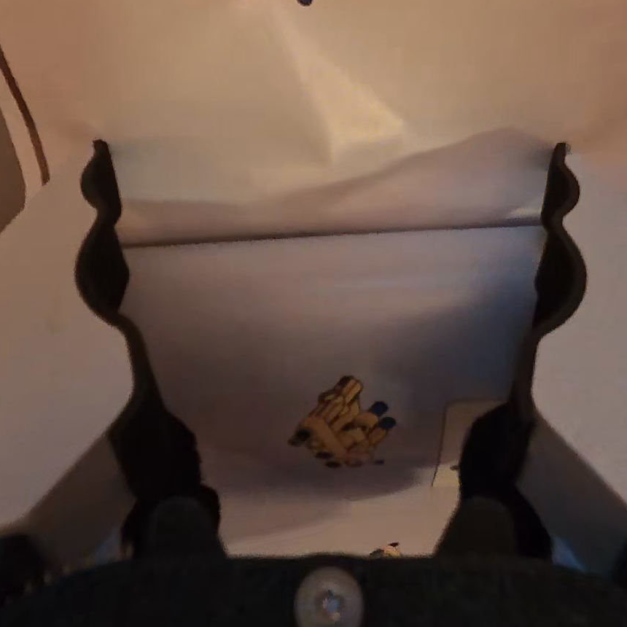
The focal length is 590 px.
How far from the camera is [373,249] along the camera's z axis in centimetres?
13.8

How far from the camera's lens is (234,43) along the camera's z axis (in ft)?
0.409

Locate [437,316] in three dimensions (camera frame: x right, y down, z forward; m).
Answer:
(0.028, -0.001, 0.132)

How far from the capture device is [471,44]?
0.402 feet

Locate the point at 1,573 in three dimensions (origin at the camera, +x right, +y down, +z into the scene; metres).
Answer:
(-0.029, 0.023, 0.063)

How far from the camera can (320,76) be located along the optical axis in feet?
0.421

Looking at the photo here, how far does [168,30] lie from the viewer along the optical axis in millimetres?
123

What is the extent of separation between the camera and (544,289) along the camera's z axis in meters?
0.104

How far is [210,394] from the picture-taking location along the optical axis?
14.0 cm

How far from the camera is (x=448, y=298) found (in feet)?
0.433

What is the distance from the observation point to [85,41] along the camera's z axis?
0.126 metres
